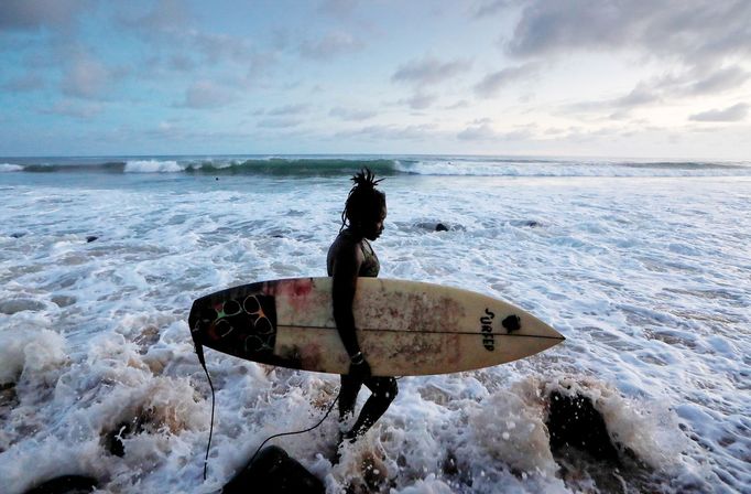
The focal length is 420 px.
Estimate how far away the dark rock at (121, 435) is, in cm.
295.7
